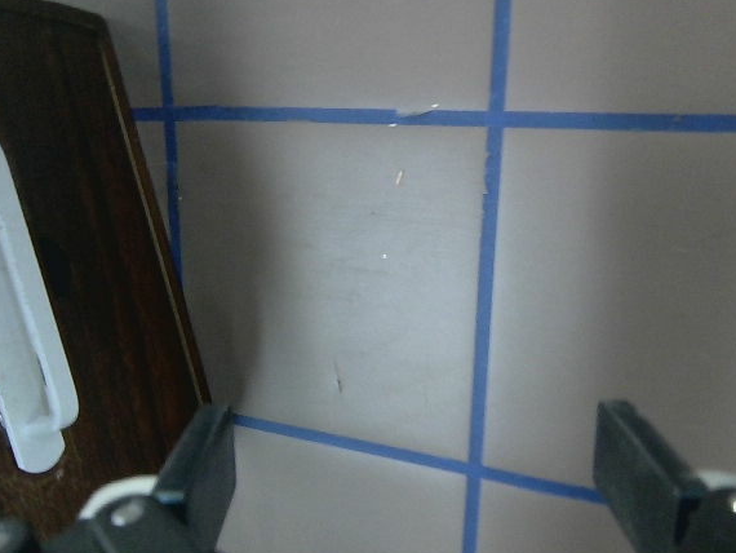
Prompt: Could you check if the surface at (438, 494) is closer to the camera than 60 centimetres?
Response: Yes.

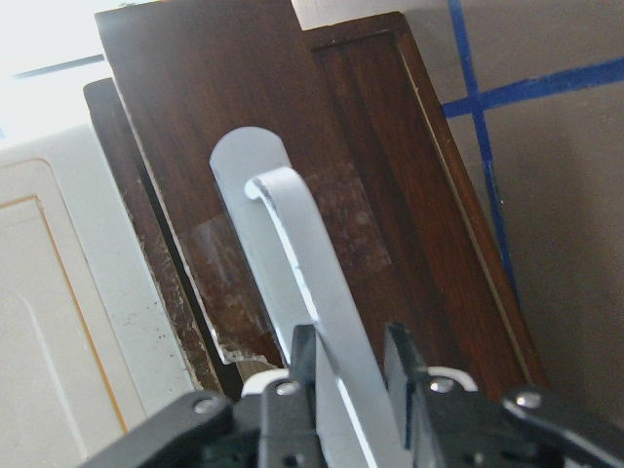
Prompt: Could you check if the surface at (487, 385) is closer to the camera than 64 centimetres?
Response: Yes.

